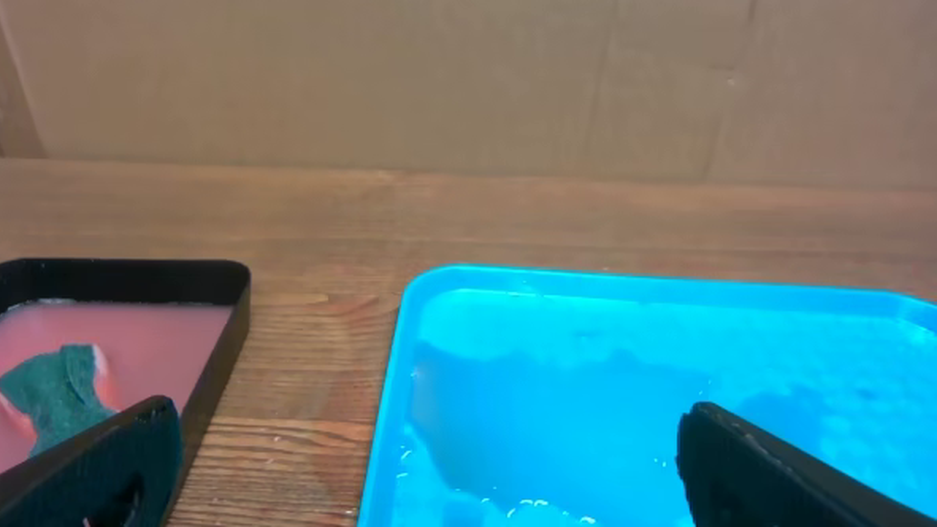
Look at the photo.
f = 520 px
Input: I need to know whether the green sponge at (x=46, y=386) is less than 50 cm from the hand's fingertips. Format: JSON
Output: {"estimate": true}
